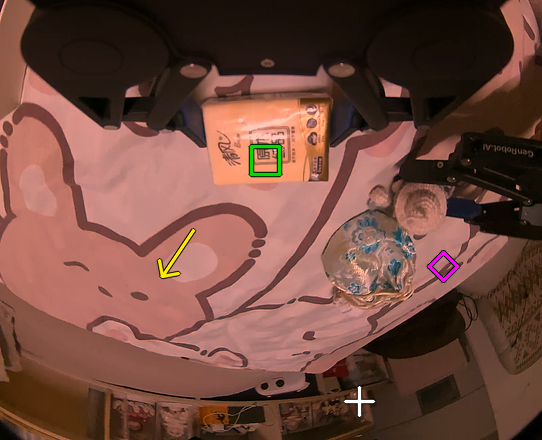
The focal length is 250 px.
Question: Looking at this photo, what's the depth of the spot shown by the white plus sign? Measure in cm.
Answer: 111.3 cm

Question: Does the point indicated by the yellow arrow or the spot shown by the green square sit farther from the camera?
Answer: The point indicated by the yellow arrow

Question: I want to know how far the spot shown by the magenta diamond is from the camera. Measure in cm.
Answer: 29.0 cm

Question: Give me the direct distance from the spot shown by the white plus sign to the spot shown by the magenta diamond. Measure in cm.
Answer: 142.5 cm

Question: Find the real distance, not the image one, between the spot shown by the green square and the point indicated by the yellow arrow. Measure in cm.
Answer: 18.4 cm

